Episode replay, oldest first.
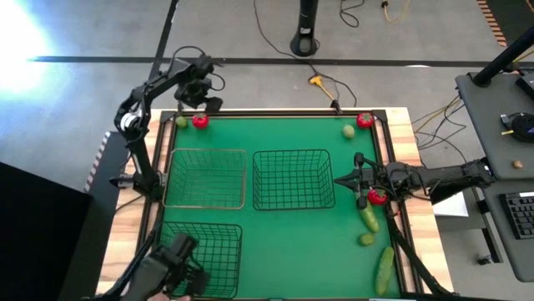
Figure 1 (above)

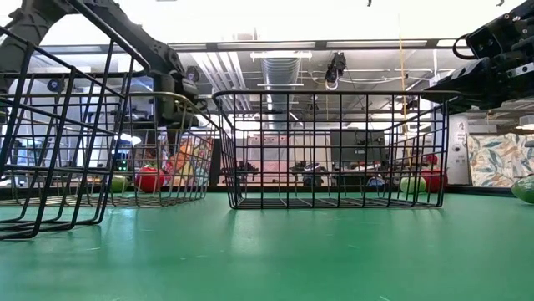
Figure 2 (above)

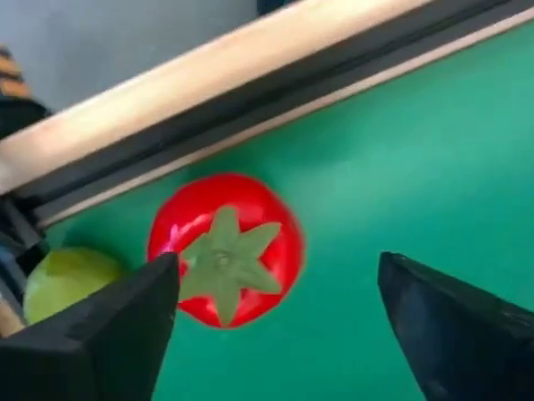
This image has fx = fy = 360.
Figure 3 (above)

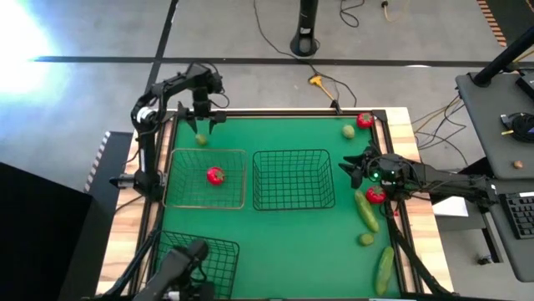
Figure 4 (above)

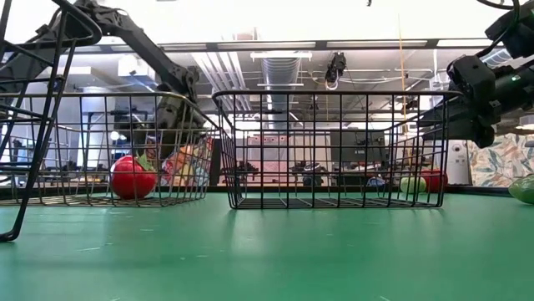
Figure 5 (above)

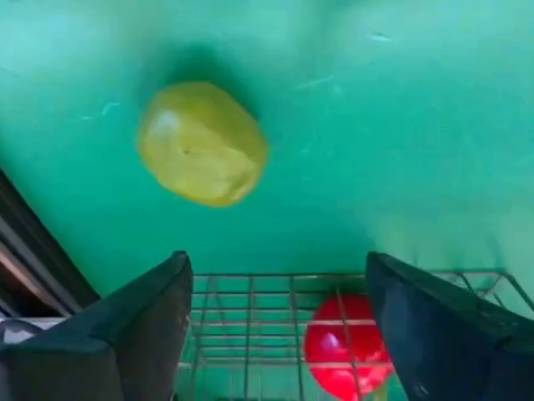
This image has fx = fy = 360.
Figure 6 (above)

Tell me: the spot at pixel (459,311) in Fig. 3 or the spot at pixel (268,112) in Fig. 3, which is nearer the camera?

Out of the spot at pixel (459,311) in Fig. 3 and the spot at pixel (268,112) in Fig. 3, closest to the camera is the spot at pixel (459,311) in Fig. 3.

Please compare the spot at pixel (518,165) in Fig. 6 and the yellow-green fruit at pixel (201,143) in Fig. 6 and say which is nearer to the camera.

Comparing how far the spot at pixel (518,165) in Fig. 6 and the yellow-green fruit at pixel (201,143) in Fig. 6 are from the camera, the nearer is the yellow-green fruit at pixel (201,143) in Fig. 6.

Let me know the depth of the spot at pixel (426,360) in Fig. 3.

The spot at pixel (426,360) in Fig. 3 appears at a camera distance of 8.4 cm.

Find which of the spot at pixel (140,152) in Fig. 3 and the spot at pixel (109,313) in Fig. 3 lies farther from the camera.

As for the spot at pixel (140,152) in Fig. 3 and the spot at pixel (109,313) in Fig. 3, the farther away is the spot at pixel (140,152) in Fig. 3.

